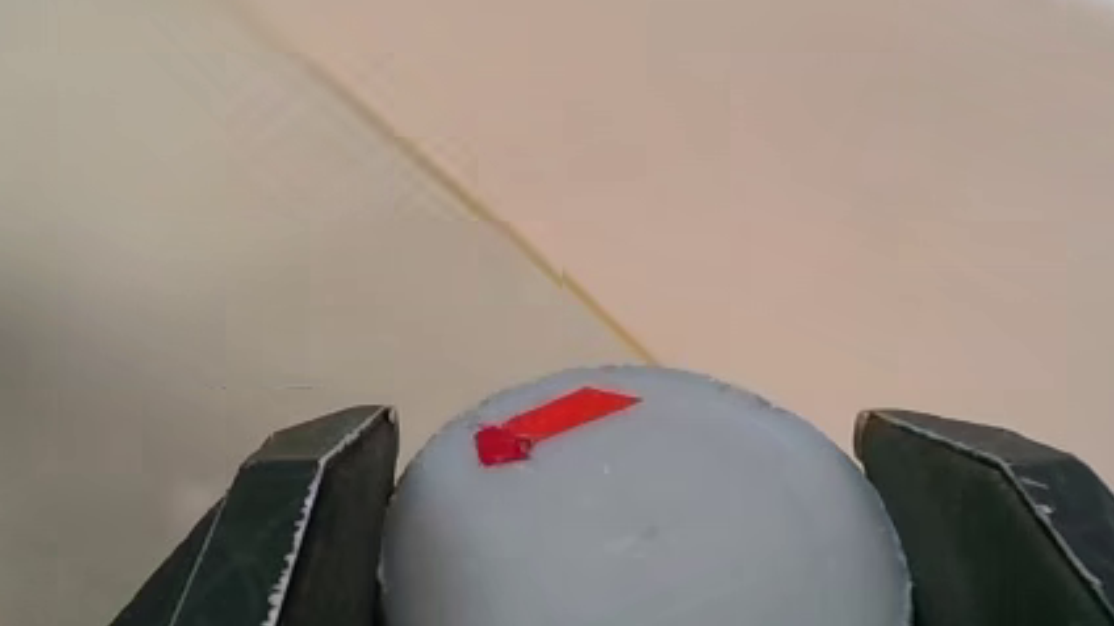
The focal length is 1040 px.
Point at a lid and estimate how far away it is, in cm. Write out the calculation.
Position in the image: (639, 606)
Edge pixels: (382, 611), (910, 611)
Size in the image = 910 - 382 = 528 px
Physical size ~ 4.3 cm
Depth = focal length * physical size / size in the image = 1040 * 4.3 / 528 = 8.5 cm
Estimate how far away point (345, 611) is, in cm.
7.7
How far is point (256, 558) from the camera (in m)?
0.067
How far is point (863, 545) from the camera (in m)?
0.087
